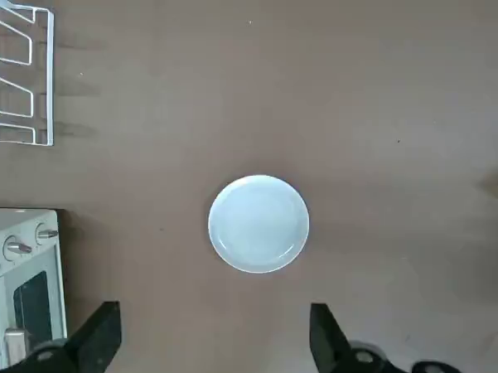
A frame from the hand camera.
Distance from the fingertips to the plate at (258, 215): 0.44 m.
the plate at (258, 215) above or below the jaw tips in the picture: Above.
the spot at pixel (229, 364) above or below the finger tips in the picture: Below.
